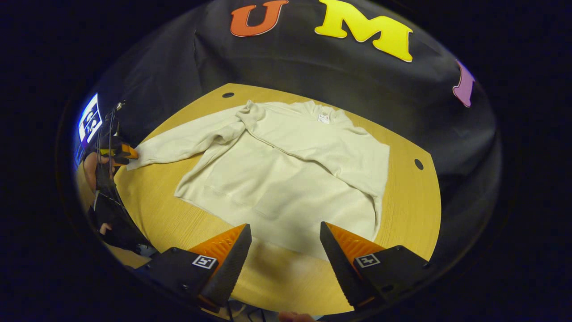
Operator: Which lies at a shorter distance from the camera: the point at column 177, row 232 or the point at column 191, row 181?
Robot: point at column 177, row 232
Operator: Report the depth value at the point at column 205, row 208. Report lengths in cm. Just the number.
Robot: 24.0
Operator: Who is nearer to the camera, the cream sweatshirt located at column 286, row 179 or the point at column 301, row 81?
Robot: cream sweatshirt located at column 286, row 179
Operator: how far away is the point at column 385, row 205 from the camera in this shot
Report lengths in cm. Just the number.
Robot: 28.7
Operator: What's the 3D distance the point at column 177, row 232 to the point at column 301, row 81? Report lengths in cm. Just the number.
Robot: 70.1
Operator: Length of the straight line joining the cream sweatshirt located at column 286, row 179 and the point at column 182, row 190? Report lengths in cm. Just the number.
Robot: 23.4
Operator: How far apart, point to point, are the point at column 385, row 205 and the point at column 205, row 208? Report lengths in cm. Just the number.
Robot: 41.6
